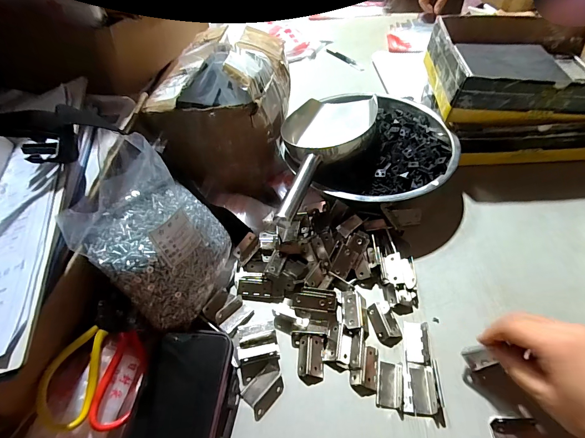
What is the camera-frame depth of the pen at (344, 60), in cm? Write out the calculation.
Edges: (326, 48), (363, 69)
Physical size across the line of sight ≈ 10.1 cm
Size in the image = √((363 − 326)² + (69 − 48)²) = 43 px
Focal length ≈ 330 px
Depth = focal length × physical size ÷ size in the image = 330 × 10.1 ÷ 43 = 77.5 cm
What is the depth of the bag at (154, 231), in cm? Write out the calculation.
Edges: (101, 180), (218, 289)
Physical size across the line of sight ≈ 17.6 cm
Size in the image = √((218 − 101)² + (289 − 180)²) = 160 px
Depth = focal length × physical size ÷ size in the image = 330 × 17.6 ÷ 160 = 36.3 cm
